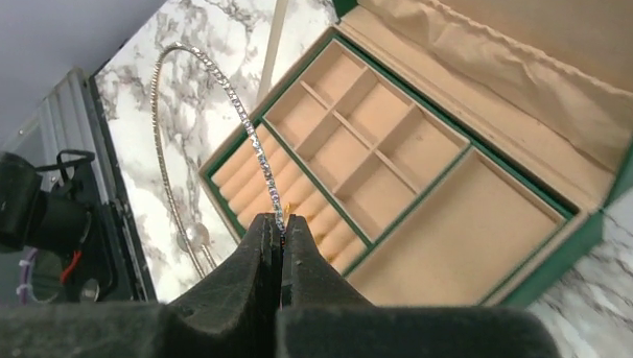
Which of the surface at (239,173) and the surface at (620,313) is at the greater distance from the camera?
surface at (239,173)
Which of the surface at (475,25) and the surface at (324,127) is at the greater distance from the camera?
surface at (324,127)
Which of the surface at (563,297) and the surface at (268,24) is at the greater distance from the camera?
surface at (268,24)
